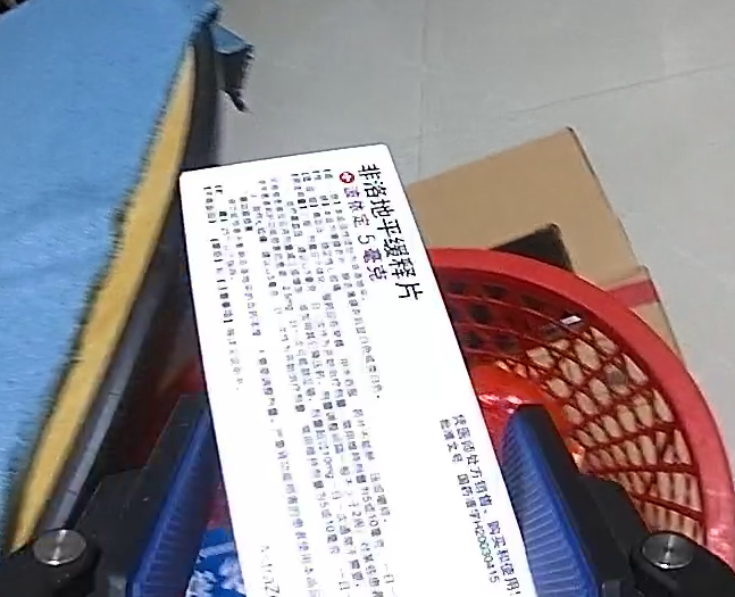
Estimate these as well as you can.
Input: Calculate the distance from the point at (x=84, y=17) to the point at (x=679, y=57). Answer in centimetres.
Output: around 96.5 cm
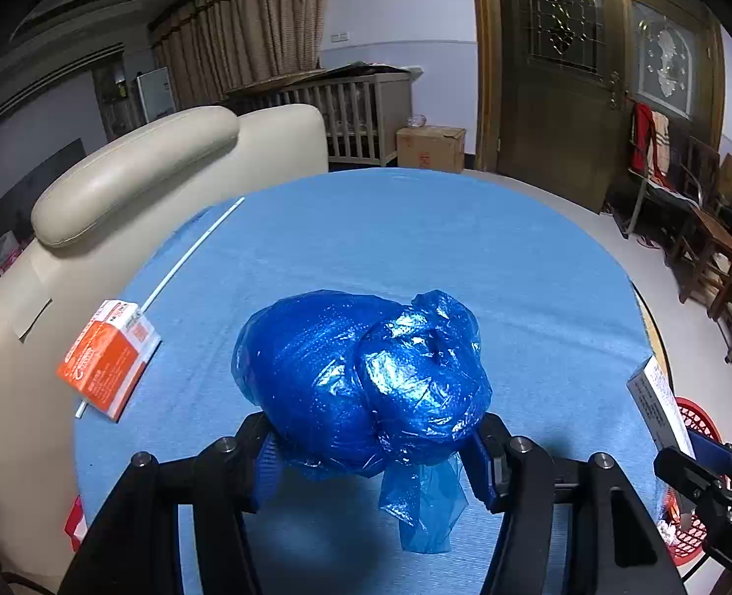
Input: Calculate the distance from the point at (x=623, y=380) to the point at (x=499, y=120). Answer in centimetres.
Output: around 241.7 cm
